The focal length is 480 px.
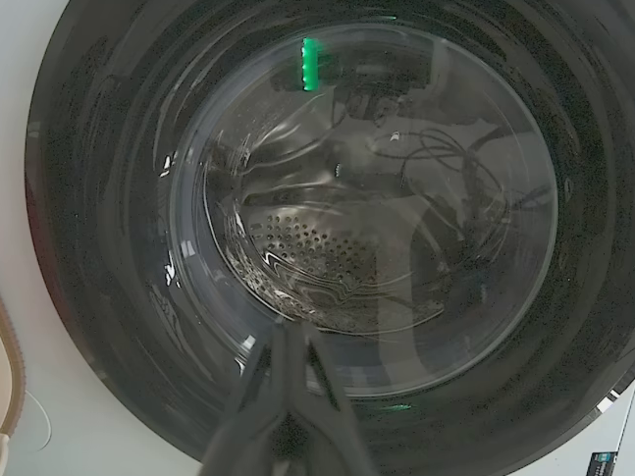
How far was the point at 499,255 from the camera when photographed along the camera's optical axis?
0.354 meters

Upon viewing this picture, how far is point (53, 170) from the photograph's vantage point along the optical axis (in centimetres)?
31.3

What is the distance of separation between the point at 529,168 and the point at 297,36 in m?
0.177

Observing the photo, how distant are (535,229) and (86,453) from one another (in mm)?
466

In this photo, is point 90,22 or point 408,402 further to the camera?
point 408,402

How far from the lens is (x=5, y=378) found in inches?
16.00

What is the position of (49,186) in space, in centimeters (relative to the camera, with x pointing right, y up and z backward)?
(-18.2, 3.4, -31.8)

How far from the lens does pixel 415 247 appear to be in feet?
1.220

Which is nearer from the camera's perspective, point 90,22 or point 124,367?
point 90,22

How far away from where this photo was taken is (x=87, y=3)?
27.2 centimetres

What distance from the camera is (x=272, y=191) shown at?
36.9cm

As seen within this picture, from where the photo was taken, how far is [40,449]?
47.3 cm

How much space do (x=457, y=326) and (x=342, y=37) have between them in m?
0.230

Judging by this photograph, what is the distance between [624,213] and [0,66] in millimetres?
424

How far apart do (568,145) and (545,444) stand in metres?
0.222

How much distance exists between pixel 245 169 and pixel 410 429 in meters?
0.241

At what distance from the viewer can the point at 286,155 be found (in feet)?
1.170

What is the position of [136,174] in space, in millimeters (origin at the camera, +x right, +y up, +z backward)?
(-123, 43, -323)

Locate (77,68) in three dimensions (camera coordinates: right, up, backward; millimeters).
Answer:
(-146, 103, -286)

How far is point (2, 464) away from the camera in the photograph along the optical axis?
34.9 cm

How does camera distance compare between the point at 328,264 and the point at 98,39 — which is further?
the point at 328,264
